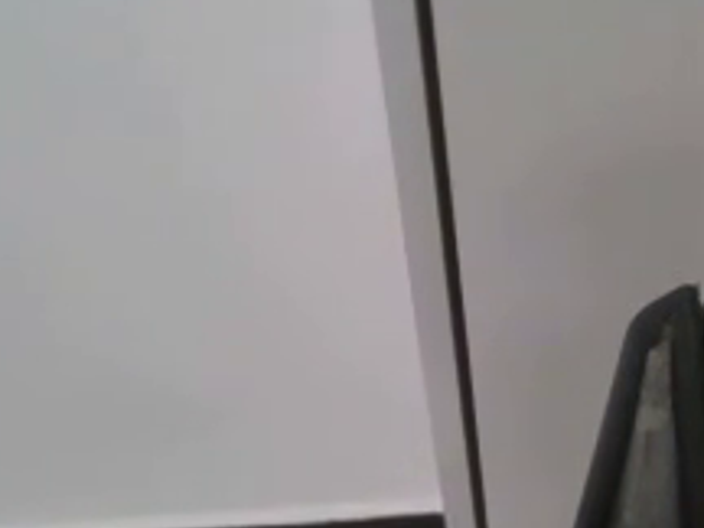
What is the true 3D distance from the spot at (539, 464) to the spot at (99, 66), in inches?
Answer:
13.8
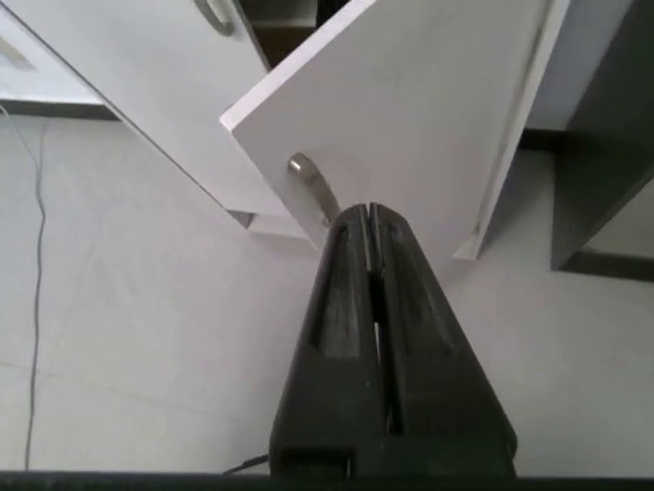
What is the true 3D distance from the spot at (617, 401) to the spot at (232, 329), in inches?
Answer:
32.7
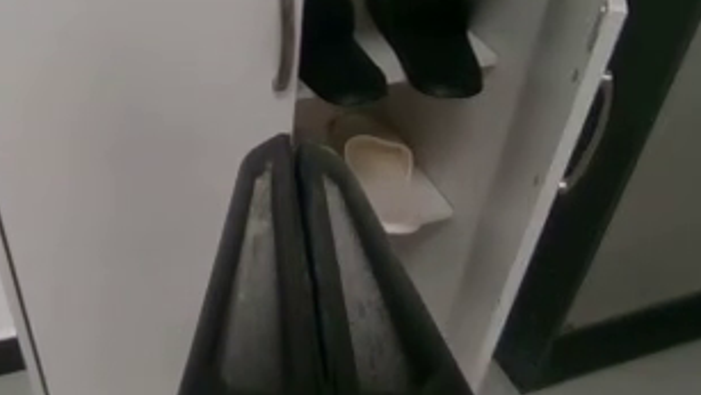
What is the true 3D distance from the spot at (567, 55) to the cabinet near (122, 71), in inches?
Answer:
15.2
